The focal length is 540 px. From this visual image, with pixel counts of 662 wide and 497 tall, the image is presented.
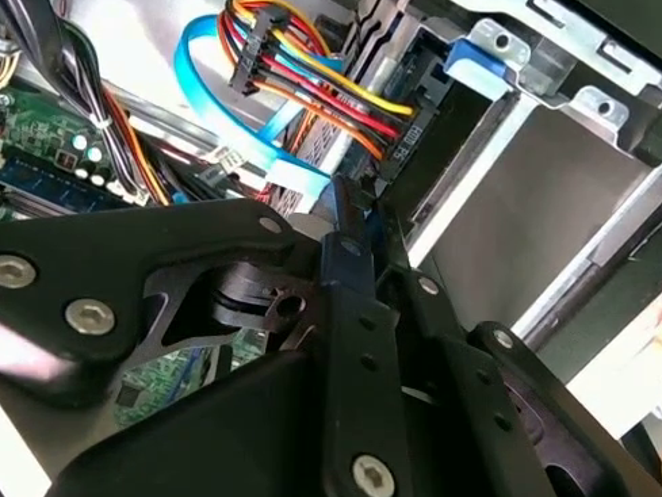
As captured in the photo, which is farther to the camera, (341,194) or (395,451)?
(341,194)

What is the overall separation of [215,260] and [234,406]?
3.1 cm

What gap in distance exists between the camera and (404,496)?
64mm

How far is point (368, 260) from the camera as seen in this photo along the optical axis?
117mm

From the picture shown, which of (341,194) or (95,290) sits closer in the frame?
(95,290)

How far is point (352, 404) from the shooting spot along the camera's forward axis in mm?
74

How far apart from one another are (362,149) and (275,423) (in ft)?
0.35

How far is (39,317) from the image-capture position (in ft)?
0.21

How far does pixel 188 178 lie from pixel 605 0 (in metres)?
0.19

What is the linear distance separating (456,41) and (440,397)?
94 millimetres

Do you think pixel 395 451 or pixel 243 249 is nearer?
pixel 395 451

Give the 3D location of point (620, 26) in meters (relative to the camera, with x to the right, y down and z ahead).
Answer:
(0.067, -0.051, 0.125)

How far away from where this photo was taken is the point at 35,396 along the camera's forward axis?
2.60 inches

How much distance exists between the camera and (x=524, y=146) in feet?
0.84

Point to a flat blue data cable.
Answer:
[191,83]

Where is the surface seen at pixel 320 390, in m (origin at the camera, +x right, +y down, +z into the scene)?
(-0.002, 0.020, 0.077)

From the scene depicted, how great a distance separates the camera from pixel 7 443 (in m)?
0.06

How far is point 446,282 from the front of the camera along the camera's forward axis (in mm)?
280
